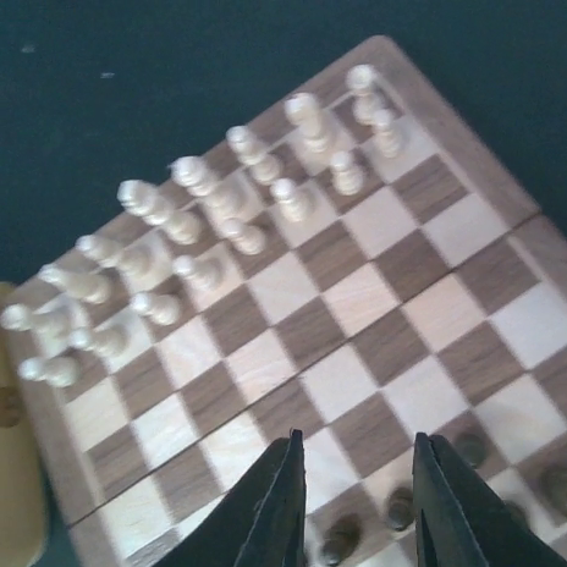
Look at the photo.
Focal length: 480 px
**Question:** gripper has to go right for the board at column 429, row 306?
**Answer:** Yes.

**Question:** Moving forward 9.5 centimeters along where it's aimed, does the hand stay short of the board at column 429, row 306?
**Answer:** Yes.

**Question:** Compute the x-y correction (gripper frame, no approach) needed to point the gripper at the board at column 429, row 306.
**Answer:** 3.6 centimeters right, then 3.5 centimeters down.

